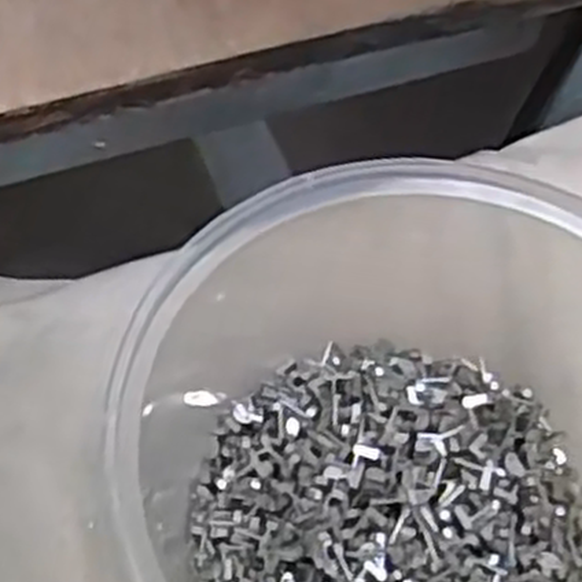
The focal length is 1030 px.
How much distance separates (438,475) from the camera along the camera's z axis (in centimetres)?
26.3

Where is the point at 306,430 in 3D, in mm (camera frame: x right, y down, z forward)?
(4, 36, 269)

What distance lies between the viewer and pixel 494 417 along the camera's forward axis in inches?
10.80

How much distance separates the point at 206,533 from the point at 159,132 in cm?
15.3

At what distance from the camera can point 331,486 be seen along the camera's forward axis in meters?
0.258

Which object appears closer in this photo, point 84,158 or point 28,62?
point 28,62

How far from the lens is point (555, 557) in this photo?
10.23 inches

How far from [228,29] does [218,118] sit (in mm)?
60

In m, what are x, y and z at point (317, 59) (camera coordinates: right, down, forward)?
(0.008, -0.073, 0.330)

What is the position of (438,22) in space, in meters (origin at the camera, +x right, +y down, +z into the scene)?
(0.046, -0.085, 0.338)

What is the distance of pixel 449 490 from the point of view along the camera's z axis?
26.3 centimetres

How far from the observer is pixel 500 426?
0.895 feet

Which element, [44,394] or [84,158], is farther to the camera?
[84,158]

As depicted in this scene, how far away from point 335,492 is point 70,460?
0.070 meters

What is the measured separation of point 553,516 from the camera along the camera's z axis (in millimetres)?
267

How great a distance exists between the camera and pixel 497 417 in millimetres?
274

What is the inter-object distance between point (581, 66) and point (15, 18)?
20.0cm

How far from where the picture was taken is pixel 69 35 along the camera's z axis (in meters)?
0.308

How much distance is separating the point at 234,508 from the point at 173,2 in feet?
0.511
